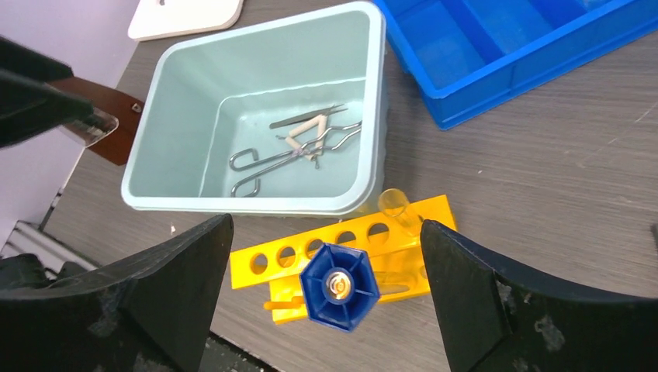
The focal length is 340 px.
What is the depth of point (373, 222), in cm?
31.4
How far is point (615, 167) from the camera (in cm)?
33.2
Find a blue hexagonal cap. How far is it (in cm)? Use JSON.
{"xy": [337, 277], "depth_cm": 21.7}
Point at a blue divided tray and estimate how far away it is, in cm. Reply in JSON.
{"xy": [483, 49], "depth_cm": 39.7}
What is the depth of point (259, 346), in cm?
41.2
